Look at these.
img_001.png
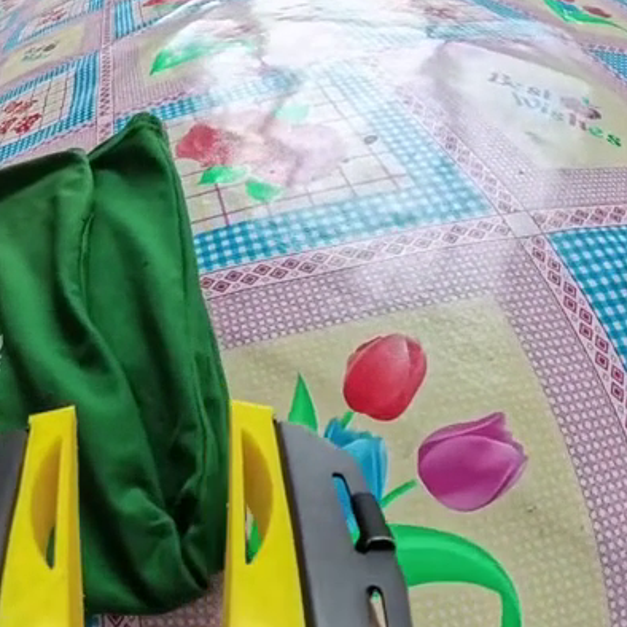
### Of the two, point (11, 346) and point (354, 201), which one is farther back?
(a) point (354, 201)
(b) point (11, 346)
a

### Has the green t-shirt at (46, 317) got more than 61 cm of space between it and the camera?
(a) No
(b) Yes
a

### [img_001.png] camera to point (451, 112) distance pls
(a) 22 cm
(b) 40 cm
b

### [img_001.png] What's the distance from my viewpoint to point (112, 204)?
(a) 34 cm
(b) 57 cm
a

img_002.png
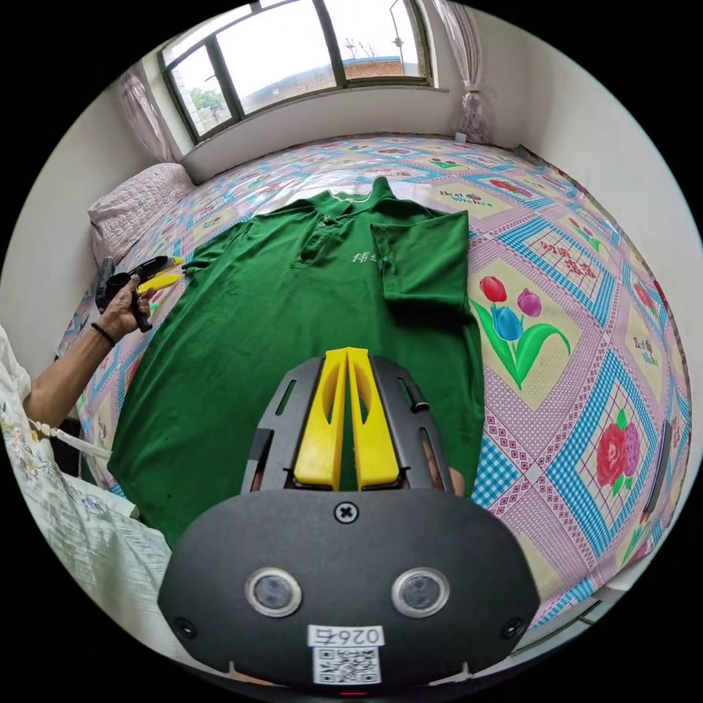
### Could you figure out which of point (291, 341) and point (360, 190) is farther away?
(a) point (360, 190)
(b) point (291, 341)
a

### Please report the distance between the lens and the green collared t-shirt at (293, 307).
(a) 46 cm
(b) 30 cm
b

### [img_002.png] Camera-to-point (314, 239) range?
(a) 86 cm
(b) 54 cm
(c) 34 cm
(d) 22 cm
c

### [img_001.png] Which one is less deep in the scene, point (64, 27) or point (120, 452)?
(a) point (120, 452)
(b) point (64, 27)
a

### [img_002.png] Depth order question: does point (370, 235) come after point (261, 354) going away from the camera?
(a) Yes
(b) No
a

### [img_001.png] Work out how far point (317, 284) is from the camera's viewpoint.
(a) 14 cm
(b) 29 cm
b

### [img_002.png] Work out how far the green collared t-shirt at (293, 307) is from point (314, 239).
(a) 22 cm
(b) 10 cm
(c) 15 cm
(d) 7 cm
c

